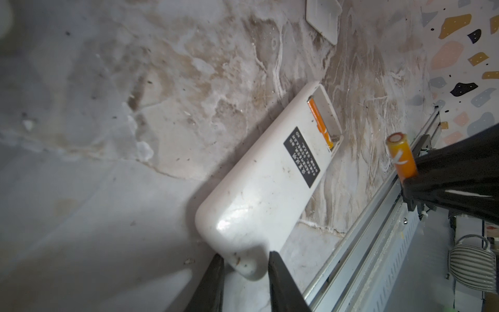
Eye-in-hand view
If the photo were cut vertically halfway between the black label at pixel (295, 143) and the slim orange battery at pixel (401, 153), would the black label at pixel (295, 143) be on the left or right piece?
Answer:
left
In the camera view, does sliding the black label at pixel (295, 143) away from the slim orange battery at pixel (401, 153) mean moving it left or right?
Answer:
left
